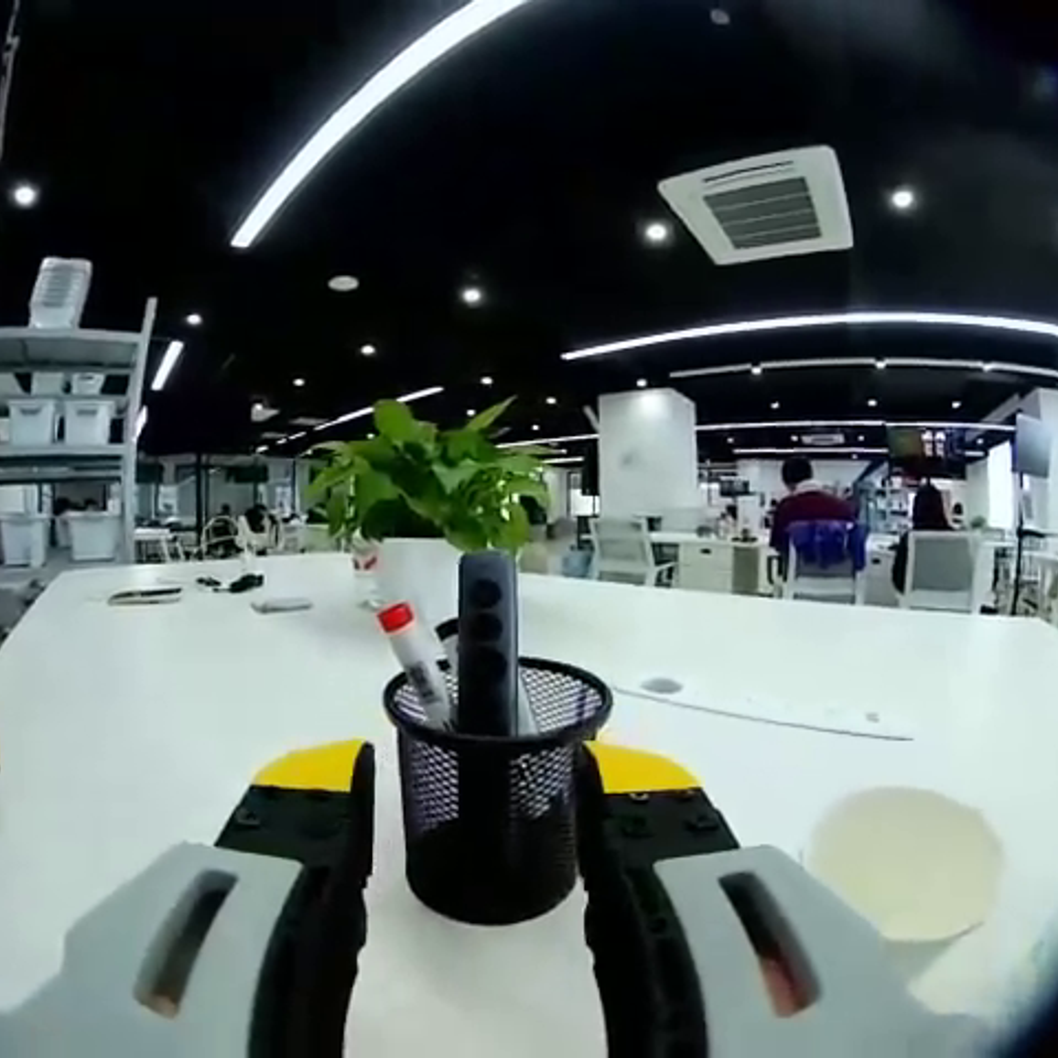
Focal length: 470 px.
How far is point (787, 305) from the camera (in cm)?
278.6
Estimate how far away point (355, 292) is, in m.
3.42
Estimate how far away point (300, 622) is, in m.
0.68
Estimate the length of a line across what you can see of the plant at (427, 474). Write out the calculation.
Physical span ≈ 35.2 cm
Endpoints: (318, 474), (541, 474)
Apparent span = 541 − 318 = 223 px
